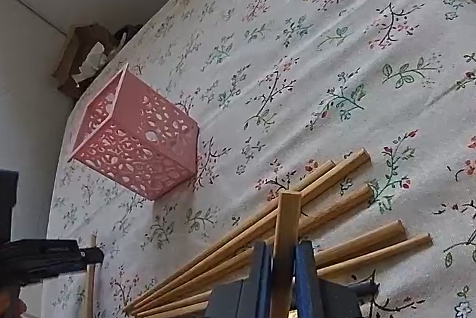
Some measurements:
A gripper closing on the pink perforated utensil basket at (135, 138) needs an opening of about 9.1 cm.
The pink perforated utensil basket at (135, 138) is at a depth of 30.4 cm.
From where the picture was taken, the floral cloth at (302, 50) is about 33.8 cm away.
